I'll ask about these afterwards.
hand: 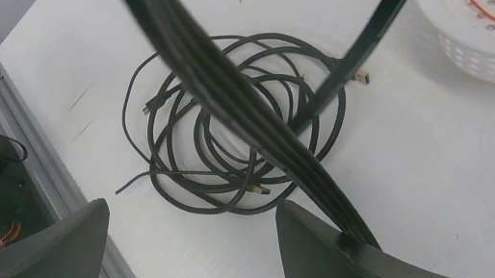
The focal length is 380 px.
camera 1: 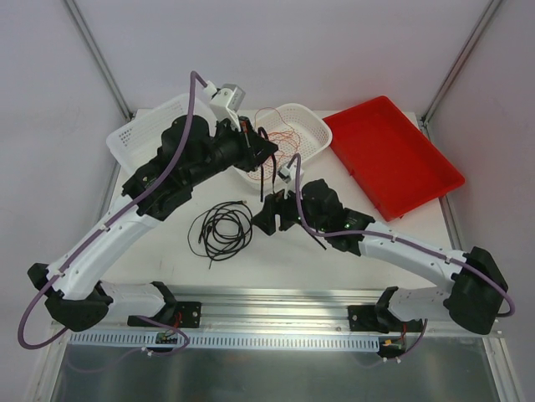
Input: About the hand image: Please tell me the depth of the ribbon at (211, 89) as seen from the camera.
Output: Estimated at 77 millimetres.
